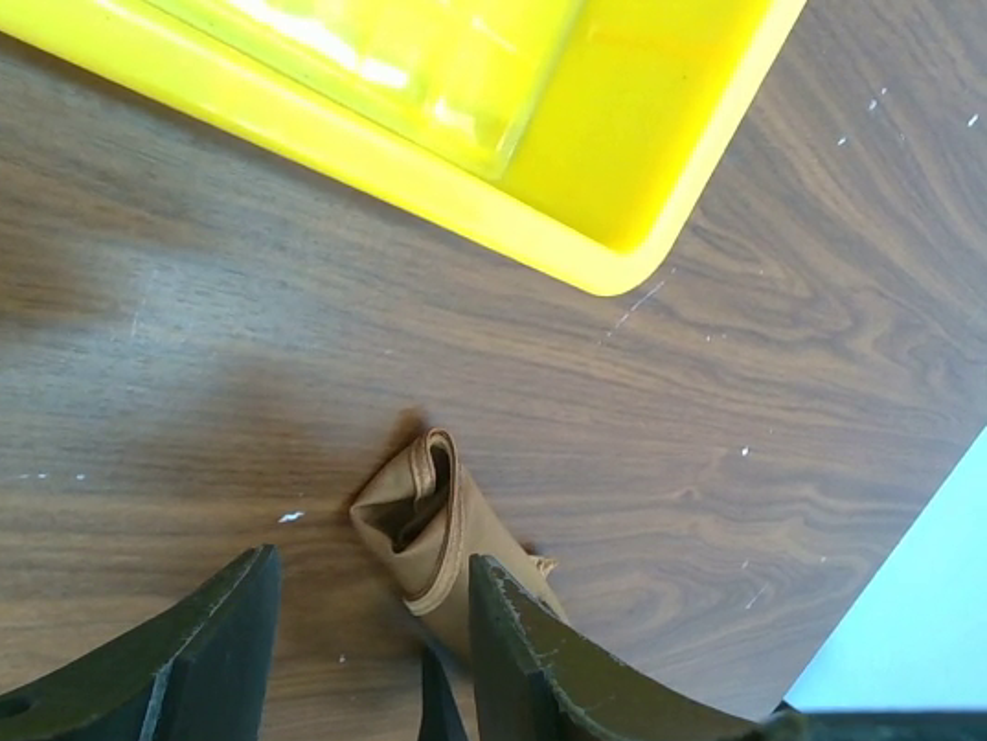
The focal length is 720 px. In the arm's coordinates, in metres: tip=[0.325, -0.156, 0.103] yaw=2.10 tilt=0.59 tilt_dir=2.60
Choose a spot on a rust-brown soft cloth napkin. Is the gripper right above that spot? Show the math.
Rust-brown soft cloth napkin: at (421, 513)
Spot straight below the gripper: (227, 387)
Error right in the picture ≈ 0.065 m
Error up in the picture ≈ -0.067 m
Picture right, in the arm's axes = (cos(yaw), sin(yaw)) = (cos(2.10), sin(2.10)) = (-0.505, 0.863)
Picture up, in the arm's axes = (-sin(yaw), cos(yaw)) = (-0.863, -0.505)
Move = error right × picture right + error up × picture up = 0.065 × (-0.505, 0.863) + (-0.067) × (-0.863, -0.505) = (0.025, 0.090) m
Target = tip + move = (0.325, -0.156) + (0.025, 0.090) = (0.350, -0.066) m
Length of the move = √(0.025² + 0.090²) = 0.093 m
Lined up (within 0.02 m)? 0.093 ≥ 0.02, so no
